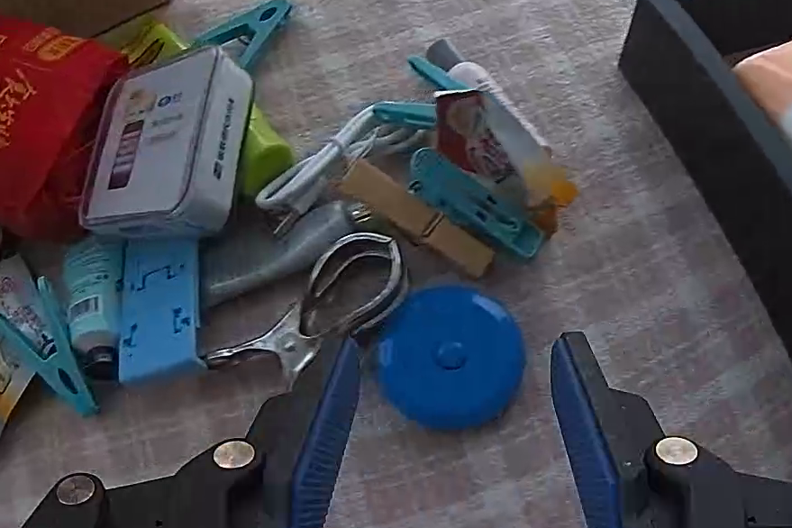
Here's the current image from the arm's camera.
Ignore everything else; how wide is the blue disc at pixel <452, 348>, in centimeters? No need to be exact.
5 centimeters wide.
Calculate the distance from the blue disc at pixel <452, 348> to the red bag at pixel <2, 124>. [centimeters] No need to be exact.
They're about 20 centimeters apart.
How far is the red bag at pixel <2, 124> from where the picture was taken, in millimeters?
Around 166 millimeters.
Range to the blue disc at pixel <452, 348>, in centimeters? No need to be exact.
The blue disc at pixel <452, 348> sits about 18 centimeters away.
